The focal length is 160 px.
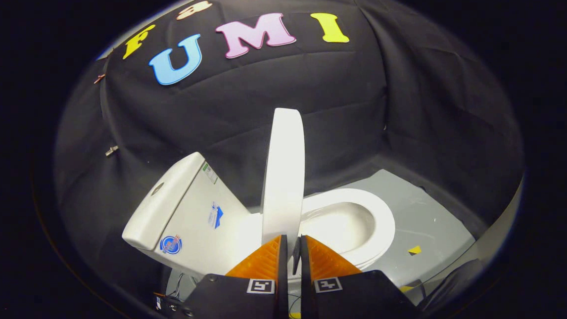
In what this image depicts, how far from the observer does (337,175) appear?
1199 millimetres

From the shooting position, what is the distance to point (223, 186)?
53.6cm

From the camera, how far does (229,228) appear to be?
1.427 feet

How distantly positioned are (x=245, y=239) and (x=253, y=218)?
0.384 ft

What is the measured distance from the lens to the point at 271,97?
2.477ft

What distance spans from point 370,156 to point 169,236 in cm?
136.1

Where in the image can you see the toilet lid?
(283, 175)

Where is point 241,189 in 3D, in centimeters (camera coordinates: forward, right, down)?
(104.8, -28.8, 23.4)

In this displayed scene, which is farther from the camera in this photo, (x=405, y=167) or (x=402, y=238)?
(x=405, y=167)

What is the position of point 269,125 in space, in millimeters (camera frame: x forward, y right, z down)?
(843, -74, -208)

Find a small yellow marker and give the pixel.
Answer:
(414, 250)

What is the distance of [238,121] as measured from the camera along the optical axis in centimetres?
79.1

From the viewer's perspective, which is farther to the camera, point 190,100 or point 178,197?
point 190,100

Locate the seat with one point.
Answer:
(362,224)

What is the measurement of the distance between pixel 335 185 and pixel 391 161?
1.838 ft

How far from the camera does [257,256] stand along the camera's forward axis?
0.317 feet

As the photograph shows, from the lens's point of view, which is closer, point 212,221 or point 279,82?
point 212,221

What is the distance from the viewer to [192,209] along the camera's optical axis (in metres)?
0.330

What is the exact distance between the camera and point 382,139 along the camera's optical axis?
1092 mm

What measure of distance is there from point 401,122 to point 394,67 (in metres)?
0.449
